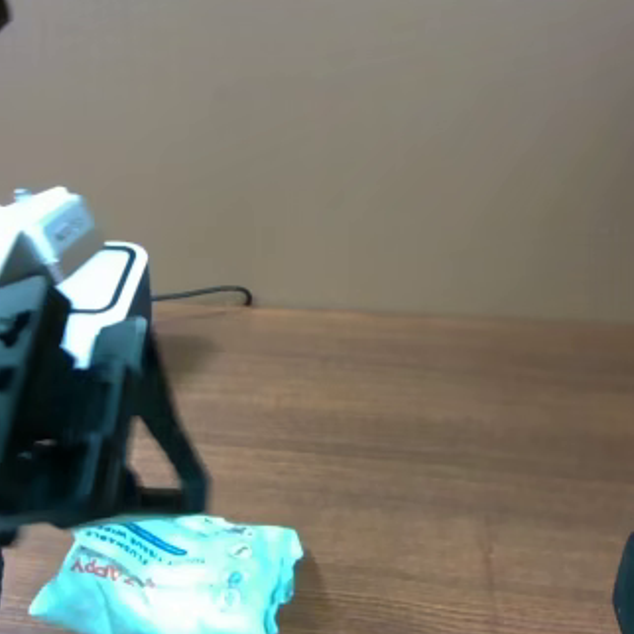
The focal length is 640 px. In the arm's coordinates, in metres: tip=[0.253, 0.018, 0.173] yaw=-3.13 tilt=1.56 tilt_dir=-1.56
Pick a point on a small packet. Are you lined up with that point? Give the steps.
Small packet: pixel (168, 583)
Spot straight below the gripper: below the image
Offset right in the image ≈ -0.062 m
Offset up in the image ≈ 0.139 m
Image right, in the arm's axes = (cos(yaw), sin(yaw)) = (cos(-3.13), sin(-3.13)) = (-1.000, -0.012)
Image up, in the arm's axes = (-sin(yaw), cos(yaw)) = (0.012, -1.000)
Move = offset right × image right + offset up × image up = -0.062 × (-1.000, -0.012) + 0.139 × (0.012, -1.000) = (0.064, -0.138) m
Target = tip + move = (0.253, 0.018) + (0.064, -0.138) = (0.317, -0.120) m
Distance to move = √(0.064² + (-0.138)²) = 0.152 m
Lined up (within 0.02 m)? 0.152 ≥ 0.02, so no
